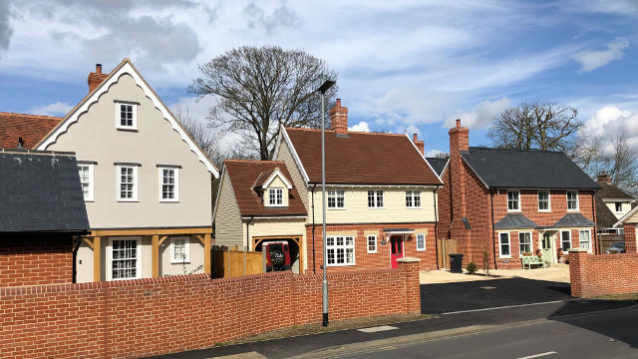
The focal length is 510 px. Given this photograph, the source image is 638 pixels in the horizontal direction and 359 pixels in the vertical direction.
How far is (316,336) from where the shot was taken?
47.8 feet

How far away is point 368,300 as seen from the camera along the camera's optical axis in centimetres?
1708

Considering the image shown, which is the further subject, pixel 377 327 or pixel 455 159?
pixel 455 159

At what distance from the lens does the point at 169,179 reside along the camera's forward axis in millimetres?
25562

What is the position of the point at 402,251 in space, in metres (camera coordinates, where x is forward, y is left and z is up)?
(33.53, -5.44, -4.72)

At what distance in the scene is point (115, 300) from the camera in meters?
12.1

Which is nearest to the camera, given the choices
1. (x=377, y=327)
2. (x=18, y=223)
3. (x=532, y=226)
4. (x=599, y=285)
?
(x=18, y=223)

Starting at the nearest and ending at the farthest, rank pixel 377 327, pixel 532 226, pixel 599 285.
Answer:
1. pixel 377 327
2. pixel 599 285
3. pixel 532 226

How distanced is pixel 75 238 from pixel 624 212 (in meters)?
58.9

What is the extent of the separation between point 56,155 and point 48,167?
19.5 inches

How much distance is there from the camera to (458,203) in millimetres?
36469

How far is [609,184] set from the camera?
58.8 meters

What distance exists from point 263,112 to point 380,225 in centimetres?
1587

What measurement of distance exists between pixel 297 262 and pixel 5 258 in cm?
2068

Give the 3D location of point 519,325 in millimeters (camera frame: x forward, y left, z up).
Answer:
(16219, -6346, -4614)

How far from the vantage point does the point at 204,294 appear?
13.5 metres

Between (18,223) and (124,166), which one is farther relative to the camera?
(124,166)

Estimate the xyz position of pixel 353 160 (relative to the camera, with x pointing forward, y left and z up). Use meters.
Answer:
(34.00, -2.28, 1.29)

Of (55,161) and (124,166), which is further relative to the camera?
(124,166)

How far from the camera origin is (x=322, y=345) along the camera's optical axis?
13.5 m

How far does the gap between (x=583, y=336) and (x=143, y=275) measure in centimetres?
1888

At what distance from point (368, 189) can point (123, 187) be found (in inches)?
600

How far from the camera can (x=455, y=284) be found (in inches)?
1060
